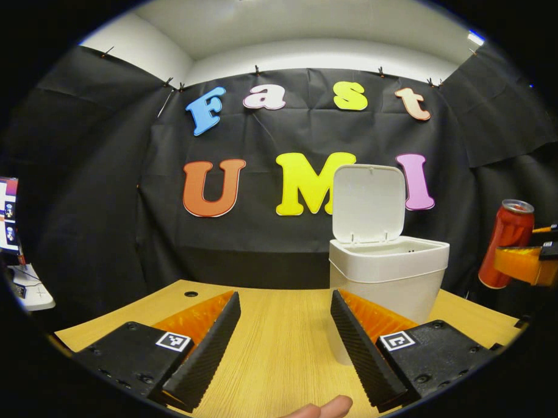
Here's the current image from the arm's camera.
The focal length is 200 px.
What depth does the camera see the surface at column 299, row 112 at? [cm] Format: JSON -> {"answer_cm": 82.9}
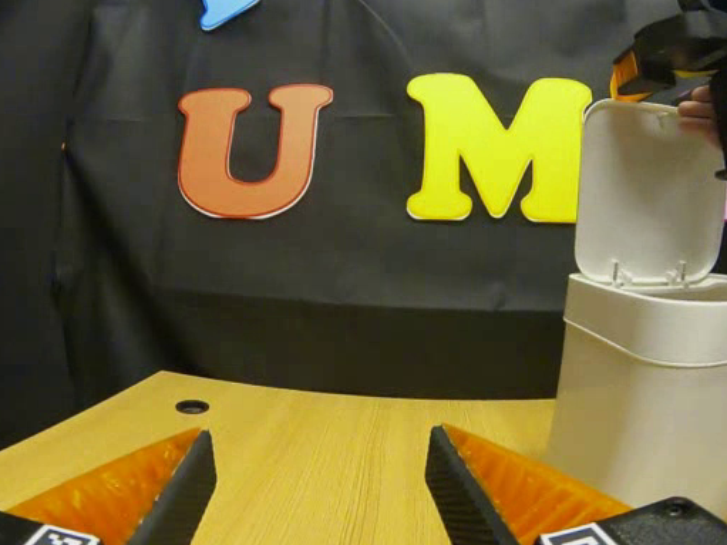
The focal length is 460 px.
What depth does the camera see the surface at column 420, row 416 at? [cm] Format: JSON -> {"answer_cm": 64.5}
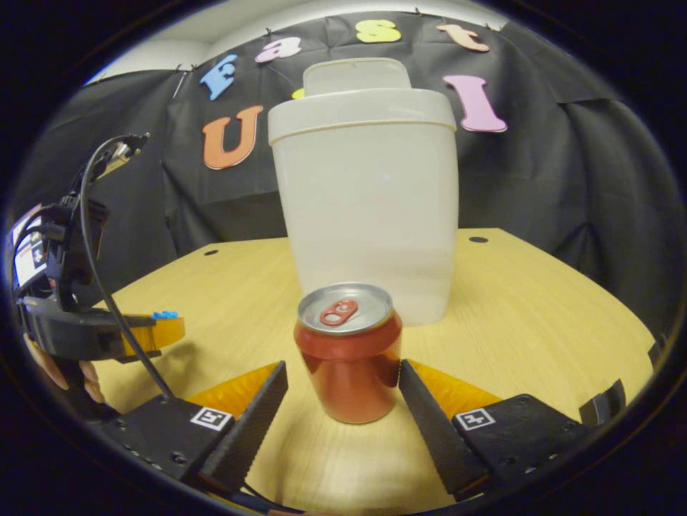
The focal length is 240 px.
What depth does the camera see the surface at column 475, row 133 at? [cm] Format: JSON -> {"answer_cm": 53.6}
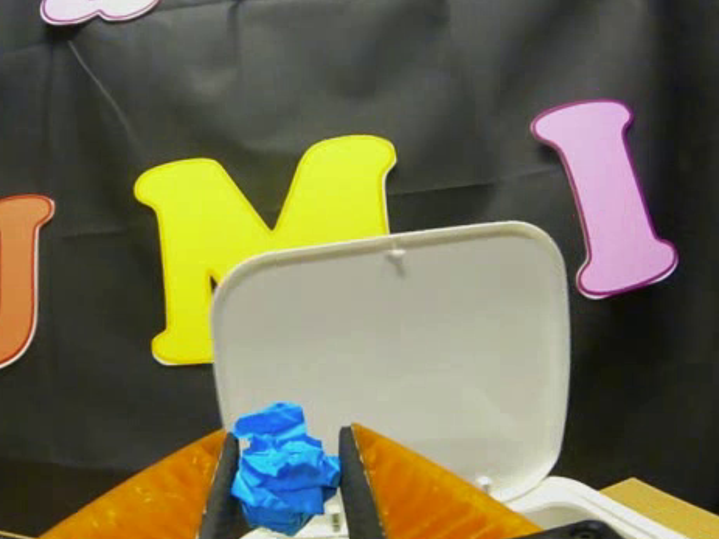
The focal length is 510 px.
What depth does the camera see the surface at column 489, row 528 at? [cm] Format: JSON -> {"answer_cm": 9.2}
